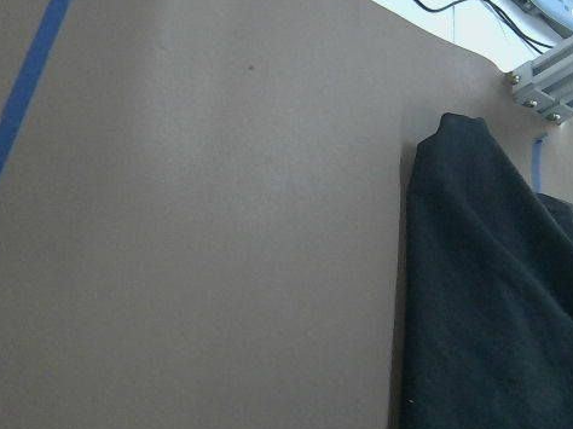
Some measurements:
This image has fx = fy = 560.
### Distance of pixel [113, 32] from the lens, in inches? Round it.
The camera is 13 inches from pixel [113, 32].

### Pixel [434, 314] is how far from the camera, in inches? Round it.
Around 15 inches.

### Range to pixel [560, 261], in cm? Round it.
Roughly 45 centimeters from the viewpoint.

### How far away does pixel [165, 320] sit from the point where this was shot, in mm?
289 millimeters.

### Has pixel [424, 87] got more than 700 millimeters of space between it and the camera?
no

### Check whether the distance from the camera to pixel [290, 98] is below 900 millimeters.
yes

